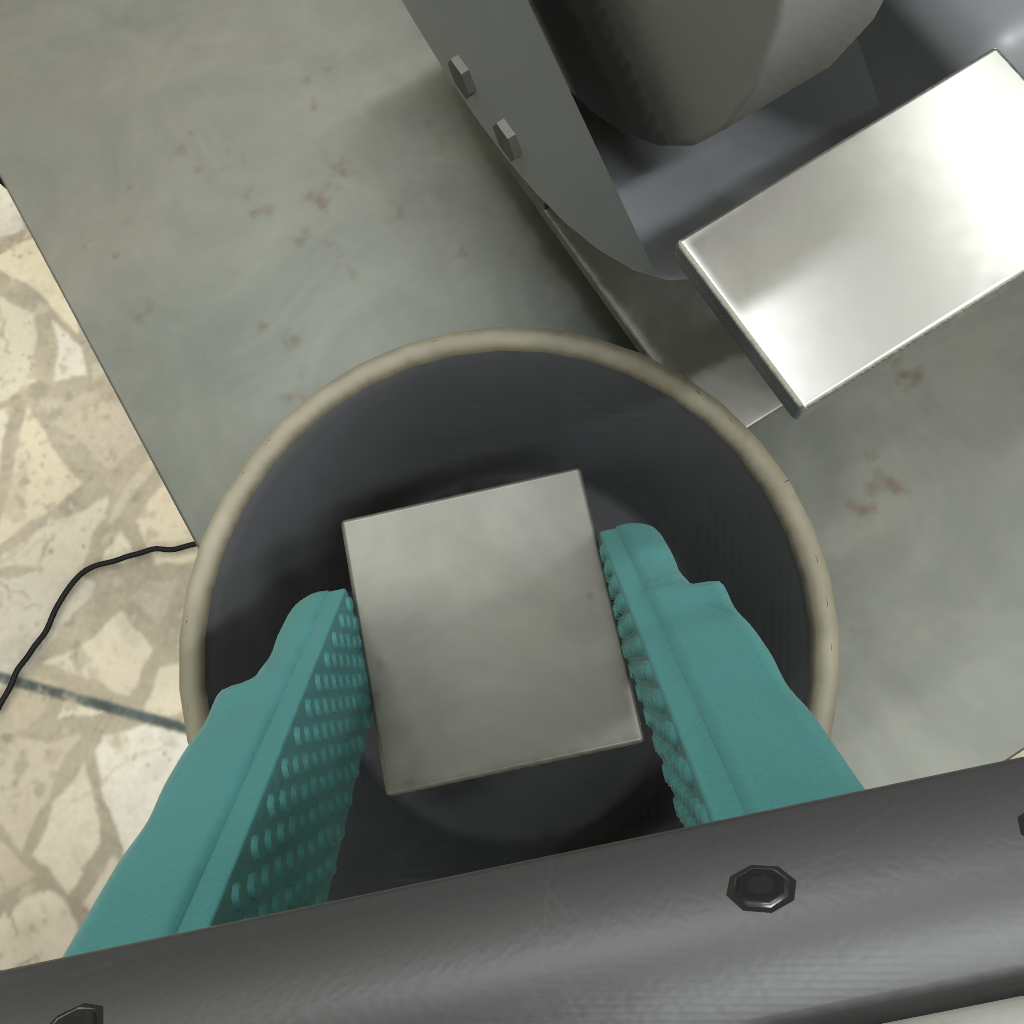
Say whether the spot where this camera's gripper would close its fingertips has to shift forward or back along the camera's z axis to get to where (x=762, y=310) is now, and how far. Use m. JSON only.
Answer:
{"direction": "back", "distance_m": 0.047}

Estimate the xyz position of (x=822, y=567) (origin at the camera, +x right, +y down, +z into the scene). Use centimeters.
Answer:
(6.3, 1.1, 18.7)

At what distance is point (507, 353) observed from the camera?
20.7cm

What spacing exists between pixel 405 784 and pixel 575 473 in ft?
0.225

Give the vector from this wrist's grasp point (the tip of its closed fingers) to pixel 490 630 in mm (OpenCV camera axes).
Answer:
(1, 3, -5)

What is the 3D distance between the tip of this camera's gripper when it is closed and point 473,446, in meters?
0.060

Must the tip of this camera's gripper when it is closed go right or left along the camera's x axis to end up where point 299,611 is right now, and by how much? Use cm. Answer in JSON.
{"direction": "left", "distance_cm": 3.5}

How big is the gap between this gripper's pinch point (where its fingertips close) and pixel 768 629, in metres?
0.063

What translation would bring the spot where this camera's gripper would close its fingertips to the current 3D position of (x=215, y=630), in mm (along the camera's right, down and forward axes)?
(-59, 5, 15)

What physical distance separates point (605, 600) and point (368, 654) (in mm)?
47

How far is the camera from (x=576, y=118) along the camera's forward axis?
162 mm

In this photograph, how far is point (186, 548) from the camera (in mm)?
993

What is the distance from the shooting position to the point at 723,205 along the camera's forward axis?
19.5 centimetres

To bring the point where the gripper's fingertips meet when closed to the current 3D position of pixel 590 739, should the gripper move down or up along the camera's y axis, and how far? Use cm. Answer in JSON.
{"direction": "down", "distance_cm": 2.2}

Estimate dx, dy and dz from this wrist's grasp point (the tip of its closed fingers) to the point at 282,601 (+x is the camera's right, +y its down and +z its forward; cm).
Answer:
(-4.9, 0.1, 3.3)

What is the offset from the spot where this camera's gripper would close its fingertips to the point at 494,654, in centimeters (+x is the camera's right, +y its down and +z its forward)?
(0.2, 0.7, -0.6)

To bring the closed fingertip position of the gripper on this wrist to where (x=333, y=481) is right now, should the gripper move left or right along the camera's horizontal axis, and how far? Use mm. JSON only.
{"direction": "left", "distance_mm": 37}

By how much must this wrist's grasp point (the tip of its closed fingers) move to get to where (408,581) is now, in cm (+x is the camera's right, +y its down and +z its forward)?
(-1.5, -0.7, -0.2)

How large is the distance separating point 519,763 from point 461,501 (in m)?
0.052

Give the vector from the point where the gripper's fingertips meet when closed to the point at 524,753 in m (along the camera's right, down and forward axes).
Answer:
(0.008, 0.025, -0.011)
